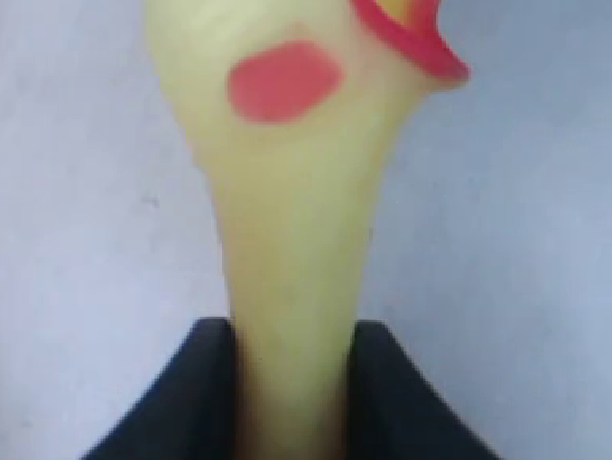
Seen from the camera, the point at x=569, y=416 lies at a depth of 19.4 cm.
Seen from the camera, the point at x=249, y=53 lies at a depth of 10.1 cm.
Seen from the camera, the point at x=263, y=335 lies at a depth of 10.6 cm.
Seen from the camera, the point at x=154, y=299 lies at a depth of 18.1 cm.
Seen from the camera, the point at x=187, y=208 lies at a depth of 18.3 cm.
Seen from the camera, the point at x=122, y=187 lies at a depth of 18.1 cm.
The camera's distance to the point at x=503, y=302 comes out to 19.3 cm.
